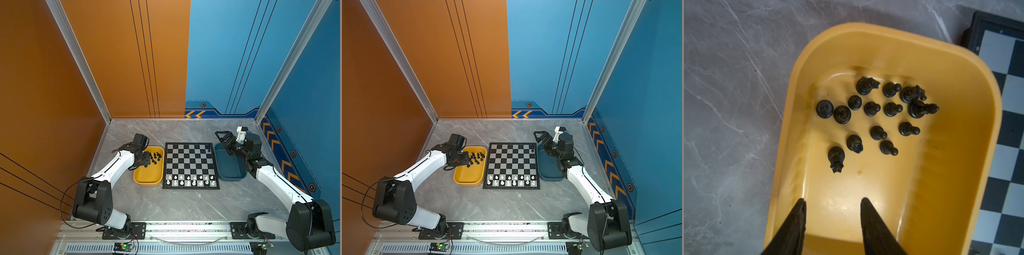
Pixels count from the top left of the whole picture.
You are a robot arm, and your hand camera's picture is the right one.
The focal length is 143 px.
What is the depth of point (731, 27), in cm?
16.0
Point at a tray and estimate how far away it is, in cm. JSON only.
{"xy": [944, 176], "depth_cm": 14.9}
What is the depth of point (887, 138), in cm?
17.2
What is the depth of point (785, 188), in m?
0.12
